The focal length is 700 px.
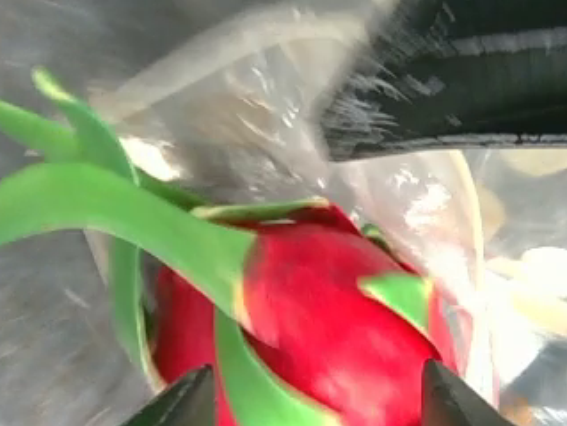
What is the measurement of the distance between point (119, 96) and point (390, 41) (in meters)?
0.114

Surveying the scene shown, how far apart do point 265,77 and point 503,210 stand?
0.135m

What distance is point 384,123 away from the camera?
0.170m

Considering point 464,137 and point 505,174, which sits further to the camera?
point 505,174

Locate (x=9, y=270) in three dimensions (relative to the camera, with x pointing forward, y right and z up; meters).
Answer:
(0.231, -0.089, -0.019)

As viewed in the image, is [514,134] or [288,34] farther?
[288,34]

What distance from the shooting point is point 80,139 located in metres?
0.194

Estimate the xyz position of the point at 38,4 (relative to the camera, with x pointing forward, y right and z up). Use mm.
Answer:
(228, -76, 64)

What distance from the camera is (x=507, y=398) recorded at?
33.8 cm

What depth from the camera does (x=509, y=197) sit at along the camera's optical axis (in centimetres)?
32.6

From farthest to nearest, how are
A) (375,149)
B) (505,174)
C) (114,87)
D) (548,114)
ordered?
(505,174)
(114,87)
(375,149)
(548,114)

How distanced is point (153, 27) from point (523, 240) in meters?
0.197

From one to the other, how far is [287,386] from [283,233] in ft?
0.136

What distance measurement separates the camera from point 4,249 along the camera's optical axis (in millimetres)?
230

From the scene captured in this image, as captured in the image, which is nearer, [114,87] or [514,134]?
[514,134]

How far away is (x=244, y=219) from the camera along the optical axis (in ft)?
0.654

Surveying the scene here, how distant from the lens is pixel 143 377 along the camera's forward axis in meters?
0.254

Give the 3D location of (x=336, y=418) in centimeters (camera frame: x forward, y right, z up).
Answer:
(18.0, 1.4, -5.4)

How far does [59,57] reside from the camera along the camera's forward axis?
233 mm

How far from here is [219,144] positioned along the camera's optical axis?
0.259 m

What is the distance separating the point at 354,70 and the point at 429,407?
80mm

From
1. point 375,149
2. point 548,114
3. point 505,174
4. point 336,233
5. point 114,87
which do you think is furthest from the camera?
point 505,174

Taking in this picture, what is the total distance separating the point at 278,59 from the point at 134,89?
2.14 inches
